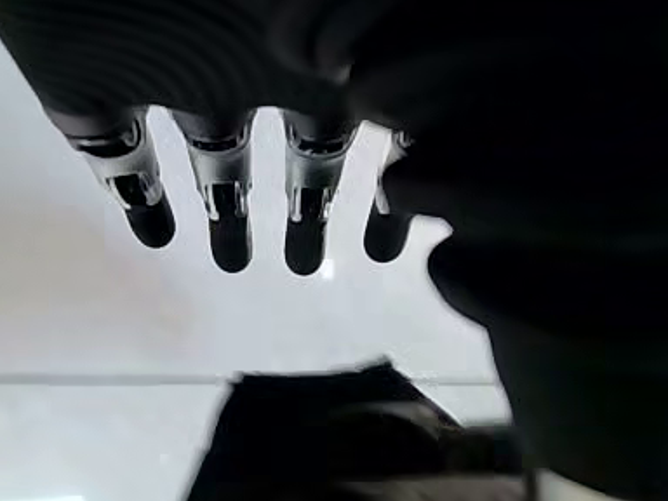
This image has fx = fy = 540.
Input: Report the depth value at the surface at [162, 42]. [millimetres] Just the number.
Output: 90
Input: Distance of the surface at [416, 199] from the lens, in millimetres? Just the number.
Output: 80
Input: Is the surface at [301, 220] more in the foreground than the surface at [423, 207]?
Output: No
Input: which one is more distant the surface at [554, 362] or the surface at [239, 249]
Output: surface at [239, 249]
